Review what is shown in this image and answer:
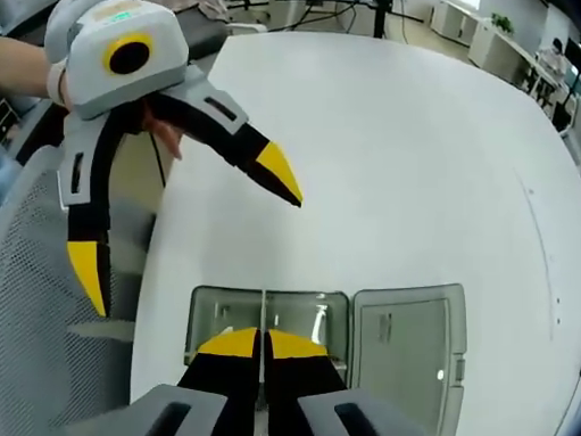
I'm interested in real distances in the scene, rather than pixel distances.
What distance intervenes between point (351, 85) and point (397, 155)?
0.535 feet

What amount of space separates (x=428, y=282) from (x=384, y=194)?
0.352ft

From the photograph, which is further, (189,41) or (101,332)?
(189,41)

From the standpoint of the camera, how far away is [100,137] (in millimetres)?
108

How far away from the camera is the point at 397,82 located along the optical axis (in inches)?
14.62

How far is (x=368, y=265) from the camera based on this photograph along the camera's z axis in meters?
0.219

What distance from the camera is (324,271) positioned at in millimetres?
217

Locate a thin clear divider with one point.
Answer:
[264, 310]

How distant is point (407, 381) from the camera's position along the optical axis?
0.477ft

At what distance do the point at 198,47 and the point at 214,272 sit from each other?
53.22 inches

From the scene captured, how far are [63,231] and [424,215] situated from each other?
38.3cm

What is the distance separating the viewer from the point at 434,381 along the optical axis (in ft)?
0.469

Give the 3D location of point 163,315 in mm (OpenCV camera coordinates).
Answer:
(-121, 95, 195)

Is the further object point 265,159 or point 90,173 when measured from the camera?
point 265,159

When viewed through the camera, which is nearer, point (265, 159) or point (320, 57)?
point (265, 159)

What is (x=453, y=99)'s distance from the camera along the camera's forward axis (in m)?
0.362

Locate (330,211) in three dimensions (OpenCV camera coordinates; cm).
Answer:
(4.1, -0.7, 24.6)

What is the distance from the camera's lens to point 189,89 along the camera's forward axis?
139 millimetres
